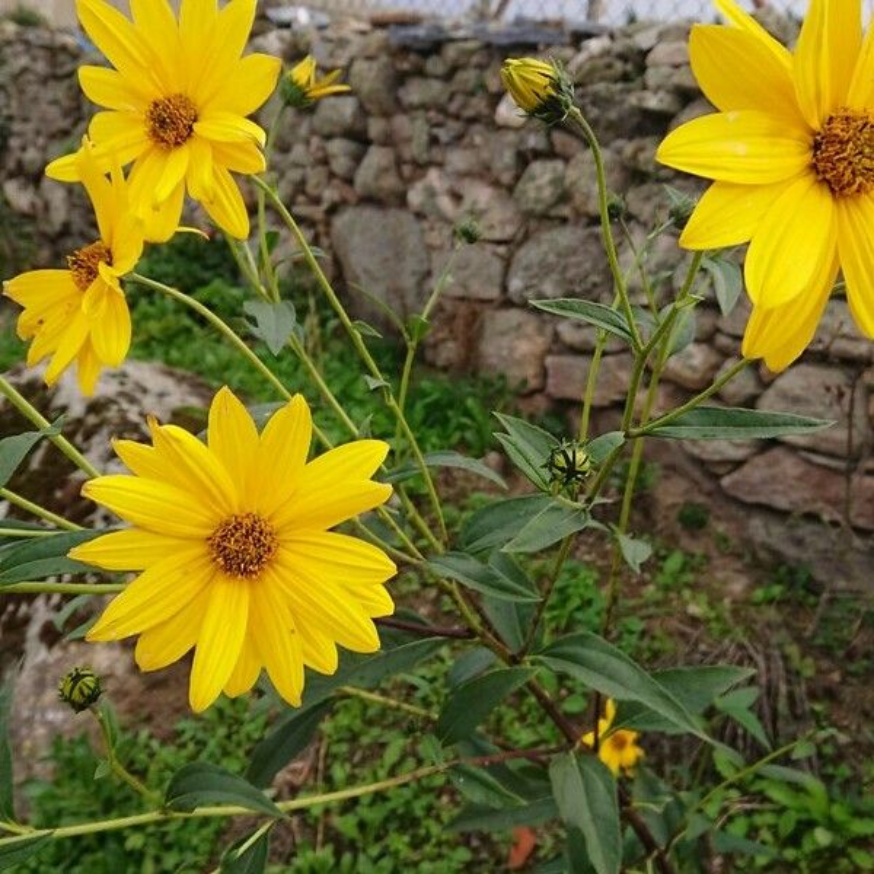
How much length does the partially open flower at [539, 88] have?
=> Roughly 0.021 m at its longest.
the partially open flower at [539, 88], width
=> Somewhere near 0.015 m.
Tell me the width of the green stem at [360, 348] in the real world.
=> 0.003 m or so.
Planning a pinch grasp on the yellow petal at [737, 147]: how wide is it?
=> About 0.016 m.
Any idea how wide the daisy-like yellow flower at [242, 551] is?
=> It's about 0.081 m across.
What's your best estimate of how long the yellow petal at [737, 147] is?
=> I'd guess 0.034 m.
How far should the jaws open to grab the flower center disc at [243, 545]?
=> Roughly 0.016 m.
